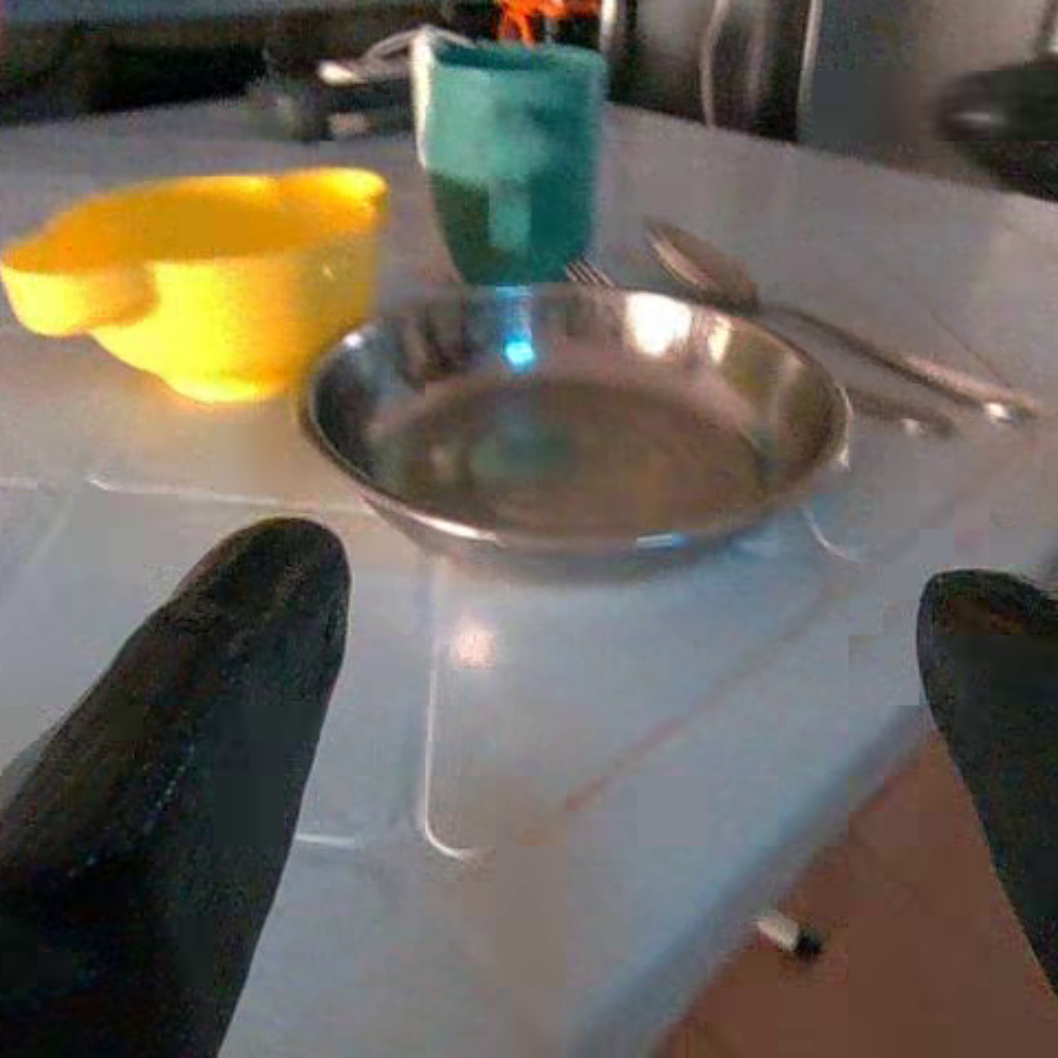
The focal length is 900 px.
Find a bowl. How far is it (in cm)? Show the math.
Location: (203, 267)
Opposite edges: (9, 304), (377, 280)
Size in the image = √((377 − 9)² + (304 − 280)²) = 369 px
Actual size ≈ 11.1 cm
Depth = focal length × actual size ÷ size in the image = 900 × 11.1 ÷ 369 = 27.1 cm
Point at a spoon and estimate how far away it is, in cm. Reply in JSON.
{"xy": [704, 263], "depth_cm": 40.6}
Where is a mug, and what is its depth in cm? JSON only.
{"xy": [505, 155], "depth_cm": 35.2}
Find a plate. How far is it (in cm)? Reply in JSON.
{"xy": [580, 430], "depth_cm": 30.3}
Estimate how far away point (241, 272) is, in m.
0.27
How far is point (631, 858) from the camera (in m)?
0.17
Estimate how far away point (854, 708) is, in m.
0.21
